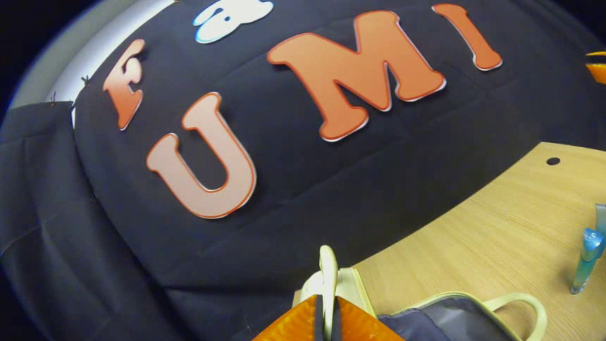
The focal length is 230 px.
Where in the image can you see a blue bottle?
[584, 263]

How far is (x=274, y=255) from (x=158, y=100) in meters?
0.665

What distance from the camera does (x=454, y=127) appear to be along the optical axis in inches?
21.00

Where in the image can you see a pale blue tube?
(604, 215)

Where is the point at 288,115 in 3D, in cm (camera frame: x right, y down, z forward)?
(-3.8, -15.5, 54.9)

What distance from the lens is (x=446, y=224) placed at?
581mm

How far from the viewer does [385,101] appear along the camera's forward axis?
0.525 metres

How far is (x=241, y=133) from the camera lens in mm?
565

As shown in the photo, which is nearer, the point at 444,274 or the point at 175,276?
the point at 444,274

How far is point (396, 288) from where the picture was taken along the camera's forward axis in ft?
1.510

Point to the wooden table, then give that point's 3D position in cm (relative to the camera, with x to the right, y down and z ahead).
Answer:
[496,224], at (51.7, 14.4, 42.4)

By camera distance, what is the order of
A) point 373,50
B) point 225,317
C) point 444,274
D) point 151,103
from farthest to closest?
point 225,317 > point 151,103 > point 373,50 > point 444,274

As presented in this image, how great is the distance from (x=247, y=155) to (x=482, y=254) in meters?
0.657

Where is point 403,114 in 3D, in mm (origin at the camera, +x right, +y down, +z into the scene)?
(255, -175, 534)

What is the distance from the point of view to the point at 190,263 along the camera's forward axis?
65.6 centimetres

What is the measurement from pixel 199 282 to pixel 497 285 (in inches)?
35.43

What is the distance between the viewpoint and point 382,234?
63.3 centimetres

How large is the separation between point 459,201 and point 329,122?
1.669 ft

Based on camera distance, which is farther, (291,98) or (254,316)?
(254,316)

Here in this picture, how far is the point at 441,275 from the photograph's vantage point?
0.406 m
